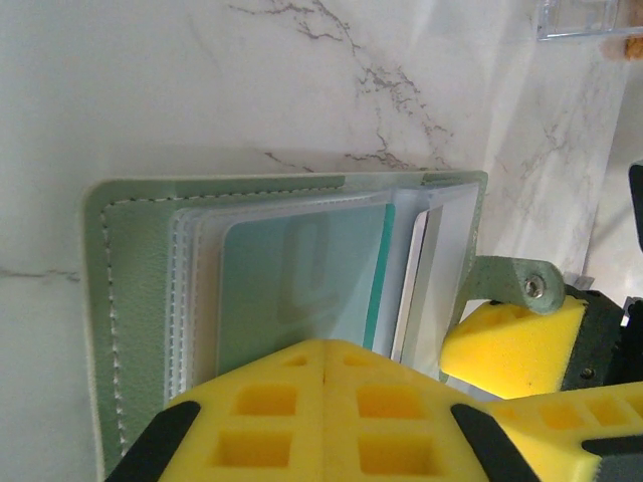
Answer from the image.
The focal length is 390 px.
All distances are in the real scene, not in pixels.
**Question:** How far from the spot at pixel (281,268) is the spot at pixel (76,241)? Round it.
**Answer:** My estimate is 0.03m.

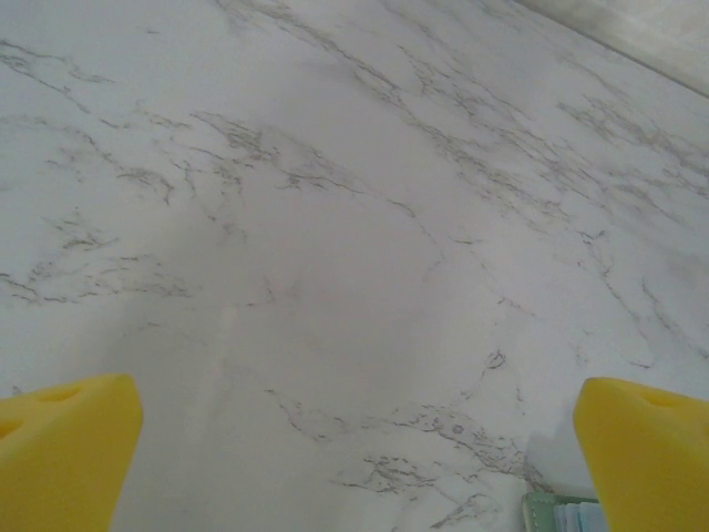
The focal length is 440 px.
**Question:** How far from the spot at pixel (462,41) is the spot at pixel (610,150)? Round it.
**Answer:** My estimate is 0.16m.

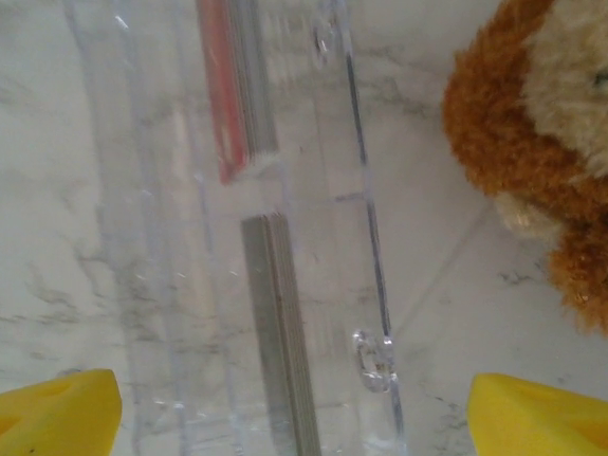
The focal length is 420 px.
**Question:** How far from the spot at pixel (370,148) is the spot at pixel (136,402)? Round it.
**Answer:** My estimate is 0.17m.

